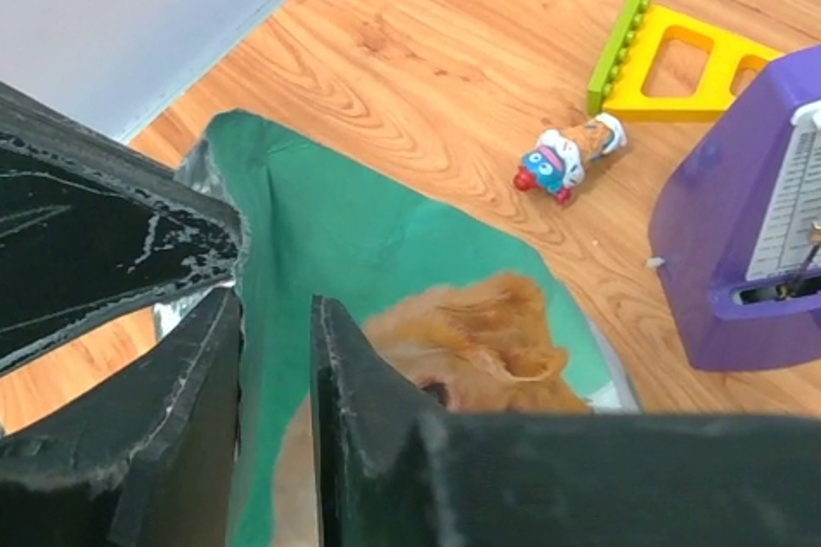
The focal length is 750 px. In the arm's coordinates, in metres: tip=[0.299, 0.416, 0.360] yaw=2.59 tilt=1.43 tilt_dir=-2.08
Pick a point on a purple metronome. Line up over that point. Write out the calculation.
Purple metronome: at (762, 225)
Spot straight below the gripper: (478, 540)
Offset right in the picture ≈ 0.159 m
Offset up in the picture ≈ 0.112 m
Picture right, in the arm's axes = (cos(yaw), sin(yaw)) = (cos(2.59), sin(2.59)) = (-0.852, 0.524)
Picture up, in the arm's axes = (-sin(yaw), cos(yaw)) = (-0.524, -0.852)
Move = offset right × picture right + offset up × picture up = 0.159 × (-0.852, 0.524) + 0.112 × (-0.524, -0.852) = (-0.194, -0.012) m
Target = tip + move = (0.299, 0.416) + (-0.194, -0.012) = (0.105, 0.404) m
Length of the move = √((-0.194)² + (-0.012)²) = 0.194 m
Lined up before moving (within 0.02 m)? 0.194 ≥ 0.02, so no
